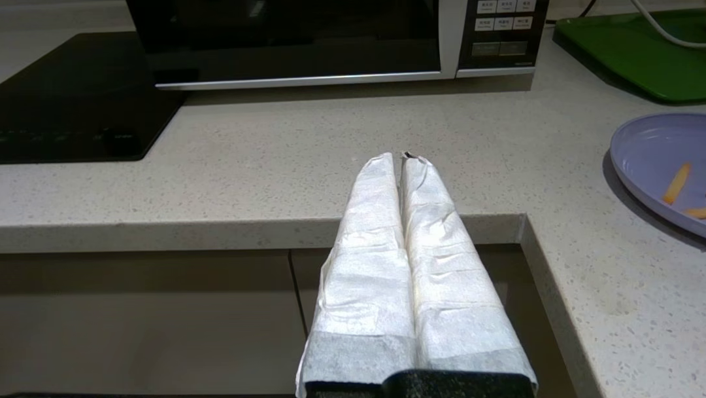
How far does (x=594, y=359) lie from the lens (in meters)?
0.26

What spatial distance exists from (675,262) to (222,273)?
1.311 ft

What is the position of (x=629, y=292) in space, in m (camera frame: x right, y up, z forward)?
(0.196, -0.066, 0.296)

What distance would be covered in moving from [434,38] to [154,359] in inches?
21.50

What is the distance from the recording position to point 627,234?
1.092ft

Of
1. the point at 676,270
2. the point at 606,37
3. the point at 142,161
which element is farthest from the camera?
the point at 606,37

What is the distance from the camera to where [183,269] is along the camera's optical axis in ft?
1.43

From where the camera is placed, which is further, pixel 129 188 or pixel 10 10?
pixel 10 10

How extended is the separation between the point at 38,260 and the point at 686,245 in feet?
1.96

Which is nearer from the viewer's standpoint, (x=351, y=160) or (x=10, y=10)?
(x=351, y=160)

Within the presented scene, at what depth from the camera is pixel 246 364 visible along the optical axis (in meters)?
0.57

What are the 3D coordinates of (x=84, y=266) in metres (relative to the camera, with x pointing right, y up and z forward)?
(-0.281, -0.070, 0.440)

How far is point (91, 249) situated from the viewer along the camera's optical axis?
398mm

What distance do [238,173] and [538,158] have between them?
11.58 inches

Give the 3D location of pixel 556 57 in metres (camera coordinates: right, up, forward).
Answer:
(0.284, 0.197, 0.579)

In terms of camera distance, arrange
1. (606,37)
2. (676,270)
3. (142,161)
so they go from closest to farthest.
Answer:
(676,270) → (142,161) → (606,37)

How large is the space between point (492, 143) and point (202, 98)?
1.190 feet

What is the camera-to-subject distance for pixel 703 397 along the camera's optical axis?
242 millimetres

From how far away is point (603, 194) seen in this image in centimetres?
36.5

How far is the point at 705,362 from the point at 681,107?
34.6cm

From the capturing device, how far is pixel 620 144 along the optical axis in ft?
1.31

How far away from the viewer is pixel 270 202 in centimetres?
38.2
